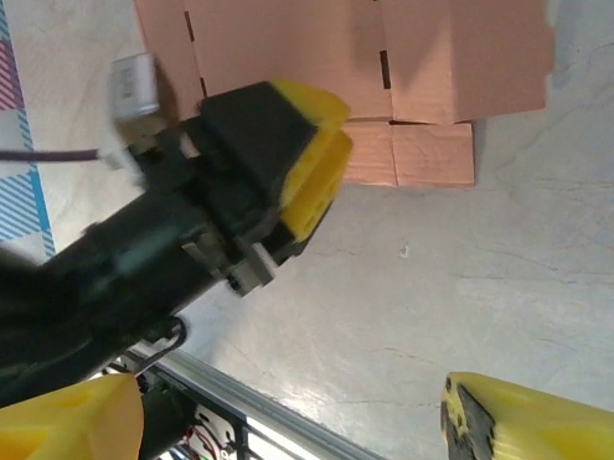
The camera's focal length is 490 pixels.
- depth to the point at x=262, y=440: 453 mm
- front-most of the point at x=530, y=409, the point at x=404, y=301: the point at x=530, y=409
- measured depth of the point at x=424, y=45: 237 mm
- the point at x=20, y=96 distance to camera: 627 mm
